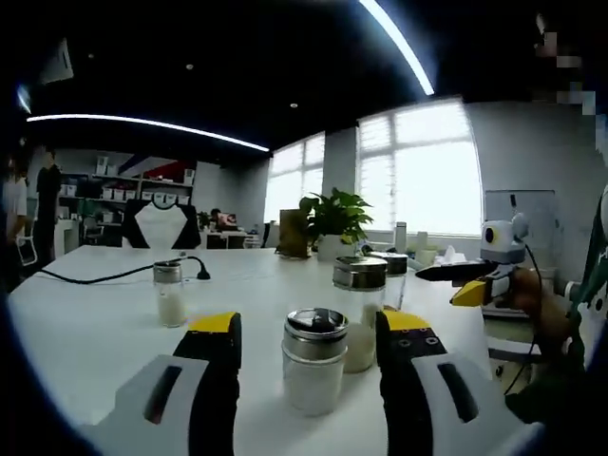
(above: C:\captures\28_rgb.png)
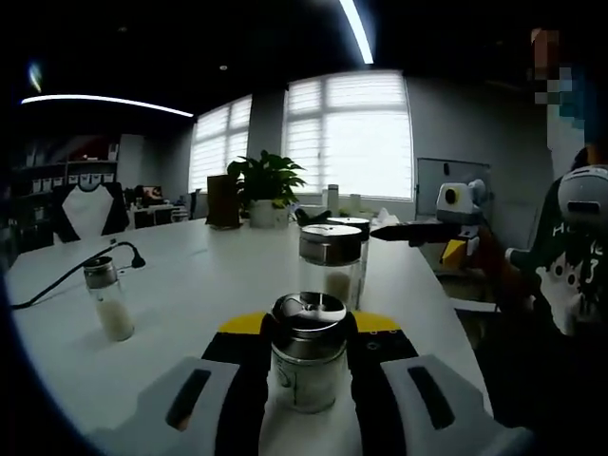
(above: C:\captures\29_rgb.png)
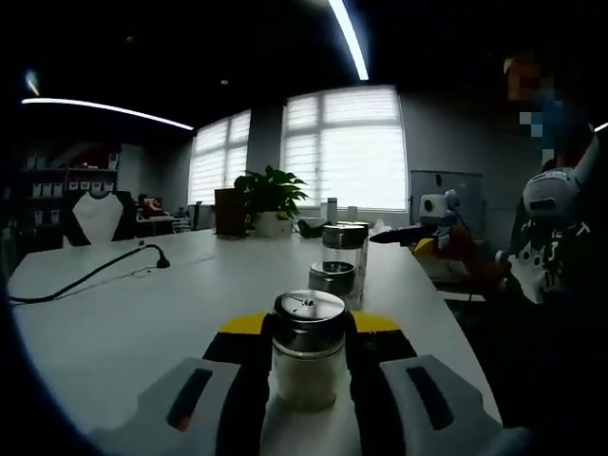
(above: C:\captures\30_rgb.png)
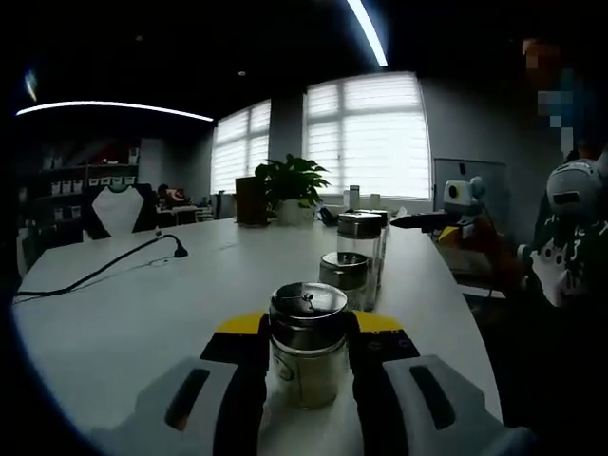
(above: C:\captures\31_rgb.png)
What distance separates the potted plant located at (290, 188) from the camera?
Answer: 3.2 ft
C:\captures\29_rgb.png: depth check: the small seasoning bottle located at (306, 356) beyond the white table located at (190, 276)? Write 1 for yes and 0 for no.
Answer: 0
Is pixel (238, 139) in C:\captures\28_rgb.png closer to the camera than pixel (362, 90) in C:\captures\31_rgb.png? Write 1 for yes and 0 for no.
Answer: 0
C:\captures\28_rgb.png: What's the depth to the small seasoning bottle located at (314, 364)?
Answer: 0.4 ft
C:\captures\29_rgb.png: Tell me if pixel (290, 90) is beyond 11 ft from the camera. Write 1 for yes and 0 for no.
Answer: 0
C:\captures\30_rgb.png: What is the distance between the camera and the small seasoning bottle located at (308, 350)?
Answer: 0.3 ft
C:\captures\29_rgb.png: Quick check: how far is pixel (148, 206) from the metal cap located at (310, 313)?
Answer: 10.3 ft
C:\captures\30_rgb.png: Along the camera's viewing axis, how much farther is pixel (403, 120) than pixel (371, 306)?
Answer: 5.8 ft
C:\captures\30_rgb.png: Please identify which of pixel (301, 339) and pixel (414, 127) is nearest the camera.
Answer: pixel (301, 339)
